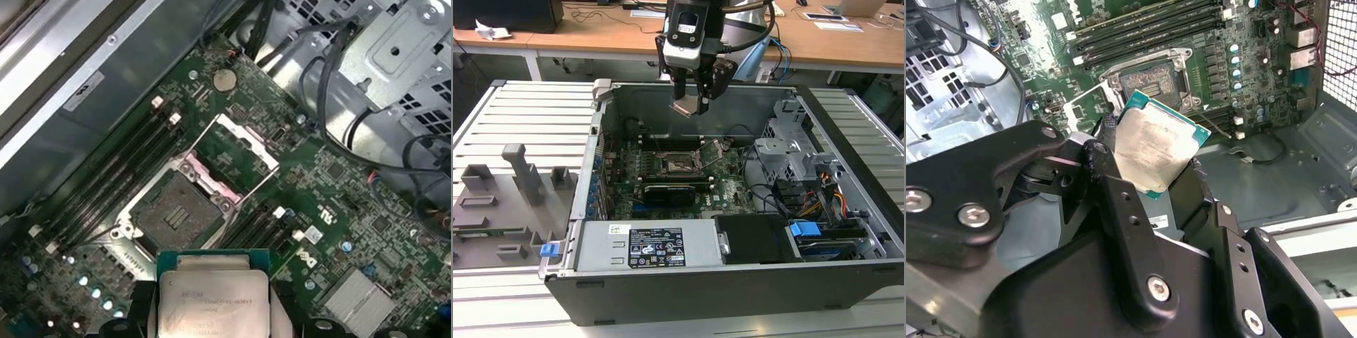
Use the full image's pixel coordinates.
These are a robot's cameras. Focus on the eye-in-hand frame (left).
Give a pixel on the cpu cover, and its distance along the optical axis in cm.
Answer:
[238, 147], 34.0 cm

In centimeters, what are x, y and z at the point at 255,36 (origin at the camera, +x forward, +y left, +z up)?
(35.1, -2.7, 11.9)

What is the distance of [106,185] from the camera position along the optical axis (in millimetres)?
330

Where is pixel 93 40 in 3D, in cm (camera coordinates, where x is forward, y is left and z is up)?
(18.5, 6.5, 6.3)

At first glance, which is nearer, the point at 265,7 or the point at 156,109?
the point at 156,109

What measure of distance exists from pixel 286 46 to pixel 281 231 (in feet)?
0.54

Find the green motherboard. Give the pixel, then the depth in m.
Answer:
(342,231), 0.345 m

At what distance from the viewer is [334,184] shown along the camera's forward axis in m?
0.34

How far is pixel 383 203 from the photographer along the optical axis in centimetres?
34.6

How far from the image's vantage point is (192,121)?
33.8 cm

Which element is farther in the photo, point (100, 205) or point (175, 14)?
point (100, 205)

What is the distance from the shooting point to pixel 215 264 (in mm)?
160

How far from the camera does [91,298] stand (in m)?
0.33

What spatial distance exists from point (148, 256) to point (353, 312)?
17.4cm

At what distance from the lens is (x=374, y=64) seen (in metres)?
0.26

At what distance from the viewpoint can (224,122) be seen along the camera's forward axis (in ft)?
1.08

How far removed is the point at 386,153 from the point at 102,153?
0.826 feet

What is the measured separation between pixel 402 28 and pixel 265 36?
127 millimetres
